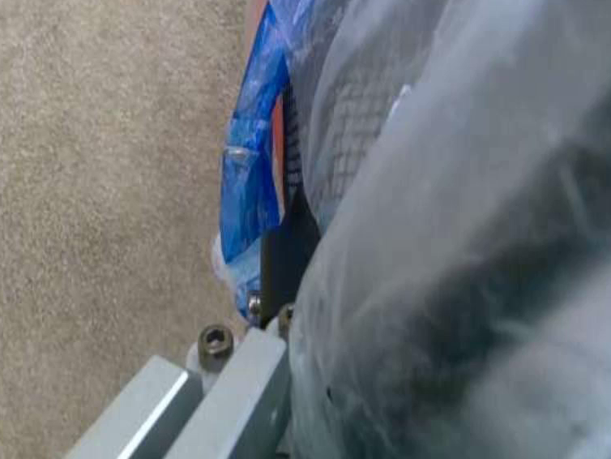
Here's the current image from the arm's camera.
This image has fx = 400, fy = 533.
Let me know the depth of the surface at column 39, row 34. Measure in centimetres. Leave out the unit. 25.0
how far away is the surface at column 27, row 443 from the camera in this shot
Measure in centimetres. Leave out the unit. 24.9
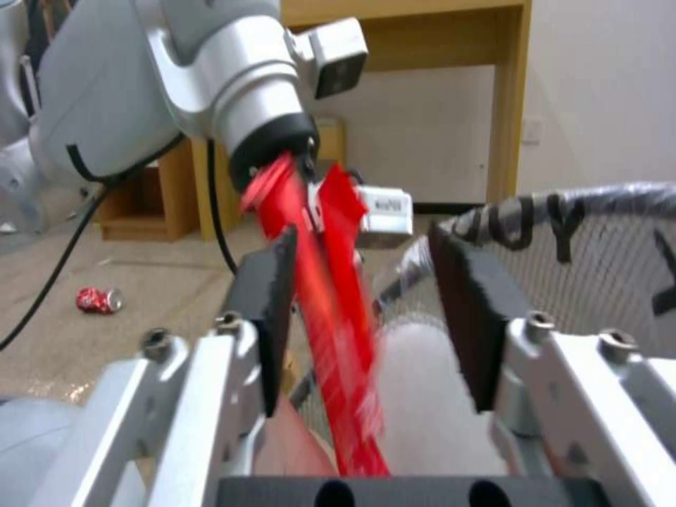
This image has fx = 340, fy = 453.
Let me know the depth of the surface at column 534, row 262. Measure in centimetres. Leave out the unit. 16.6
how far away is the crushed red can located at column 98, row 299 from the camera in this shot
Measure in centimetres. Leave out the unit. 110.3
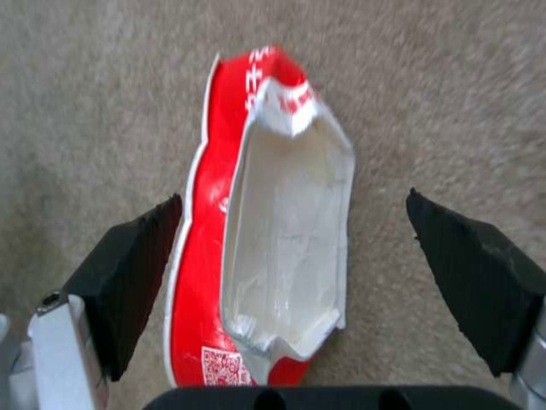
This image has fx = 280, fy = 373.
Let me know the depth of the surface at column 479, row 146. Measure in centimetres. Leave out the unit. 14.2
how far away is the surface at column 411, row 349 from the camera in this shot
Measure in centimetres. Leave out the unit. 13.9
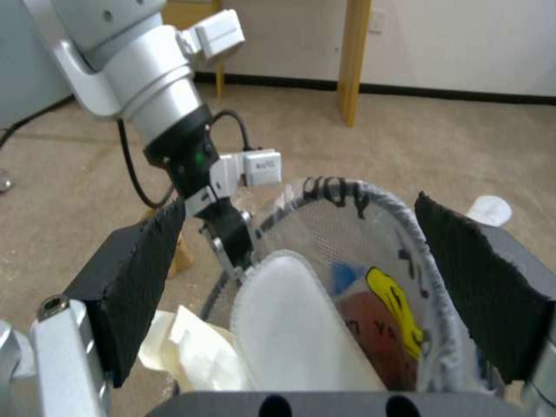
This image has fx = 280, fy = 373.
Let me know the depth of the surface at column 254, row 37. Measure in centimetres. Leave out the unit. 176.9
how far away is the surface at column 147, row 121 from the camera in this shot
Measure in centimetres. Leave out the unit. 24.3
